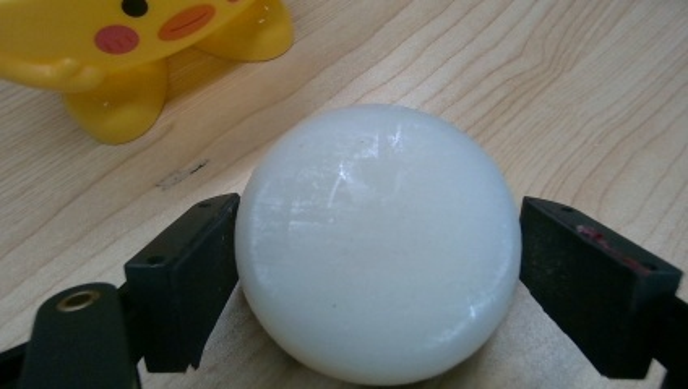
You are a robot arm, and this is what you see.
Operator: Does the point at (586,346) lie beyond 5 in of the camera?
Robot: No
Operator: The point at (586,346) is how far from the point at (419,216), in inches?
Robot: Somewhere around 1.6 in.
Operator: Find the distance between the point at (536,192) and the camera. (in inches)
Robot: It's 4.7 in away.
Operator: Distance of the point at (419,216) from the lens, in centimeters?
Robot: Roughly 7.5 cm from the viewpoint.
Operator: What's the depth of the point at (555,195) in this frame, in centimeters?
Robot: It's about 11.8 cm away.
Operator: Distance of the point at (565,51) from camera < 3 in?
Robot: No
